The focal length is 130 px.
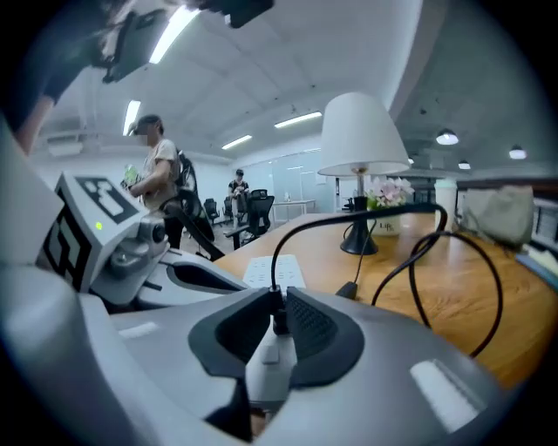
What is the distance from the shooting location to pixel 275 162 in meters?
4.510

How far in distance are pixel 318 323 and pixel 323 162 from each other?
0.917 feet

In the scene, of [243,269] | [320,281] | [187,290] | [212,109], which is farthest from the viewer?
[212,109]

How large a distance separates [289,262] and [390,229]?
355 mm

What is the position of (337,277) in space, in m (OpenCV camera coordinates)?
(0.104, 0.096, 0.213)

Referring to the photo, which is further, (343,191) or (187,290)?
(343,191)

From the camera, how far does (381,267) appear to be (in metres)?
0.211

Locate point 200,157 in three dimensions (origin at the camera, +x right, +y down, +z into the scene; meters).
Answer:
(-3.051, -2.566, 4.338)

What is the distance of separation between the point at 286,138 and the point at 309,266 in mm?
5066

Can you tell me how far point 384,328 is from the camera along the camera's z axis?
1.54 inches

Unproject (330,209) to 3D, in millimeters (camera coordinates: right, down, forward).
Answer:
(1651, -450, 4041)

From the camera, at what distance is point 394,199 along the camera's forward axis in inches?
11.56

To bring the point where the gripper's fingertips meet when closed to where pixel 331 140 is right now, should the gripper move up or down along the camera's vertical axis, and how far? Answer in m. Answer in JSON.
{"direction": "up", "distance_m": 0.222}

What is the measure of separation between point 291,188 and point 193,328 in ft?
15.077

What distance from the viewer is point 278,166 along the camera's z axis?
14.732 ft

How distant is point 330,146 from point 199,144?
5.456 metres

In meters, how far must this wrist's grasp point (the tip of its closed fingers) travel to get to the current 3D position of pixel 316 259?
0.206

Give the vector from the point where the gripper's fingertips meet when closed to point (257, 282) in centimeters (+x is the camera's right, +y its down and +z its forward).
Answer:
(-2.4, 3.3, 7.4)

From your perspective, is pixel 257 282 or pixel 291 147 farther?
pixel 291 147

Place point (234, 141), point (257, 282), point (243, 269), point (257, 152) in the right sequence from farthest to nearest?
1. point (257, 152)
2. point (234, 141)
3. point (243, 269)
4. point (257, 282)

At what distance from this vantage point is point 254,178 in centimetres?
497.2

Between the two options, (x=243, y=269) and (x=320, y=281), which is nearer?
(x=320, y=281)

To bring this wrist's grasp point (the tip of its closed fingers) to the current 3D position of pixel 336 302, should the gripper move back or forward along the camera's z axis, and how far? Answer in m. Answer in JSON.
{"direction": "back", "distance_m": 0.033}

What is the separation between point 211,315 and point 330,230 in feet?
1.668

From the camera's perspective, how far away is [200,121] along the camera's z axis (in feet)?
10.557

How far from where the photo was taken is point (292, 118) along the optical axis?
2.755 metres

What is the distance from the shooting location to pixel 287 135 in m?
4.195
